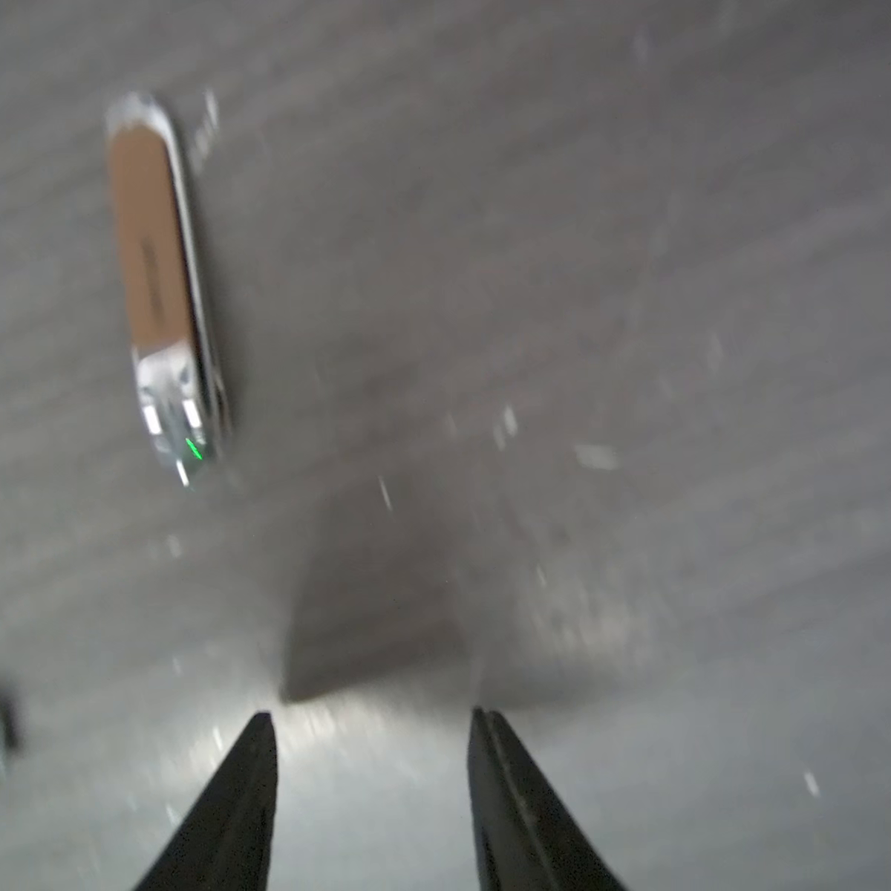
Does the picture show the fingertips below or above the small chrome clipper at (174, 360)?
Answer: below
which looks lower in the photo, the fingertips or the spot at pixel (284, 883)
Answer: the spot at pixel (284, 883)
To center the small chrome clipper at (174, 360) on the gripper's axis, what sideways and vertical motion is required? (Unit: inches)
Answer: left: 1.6 inches; up: 2.4 inches
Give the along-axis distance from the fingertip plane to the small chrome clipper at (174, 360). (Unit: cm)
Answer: 2.3 centimeters
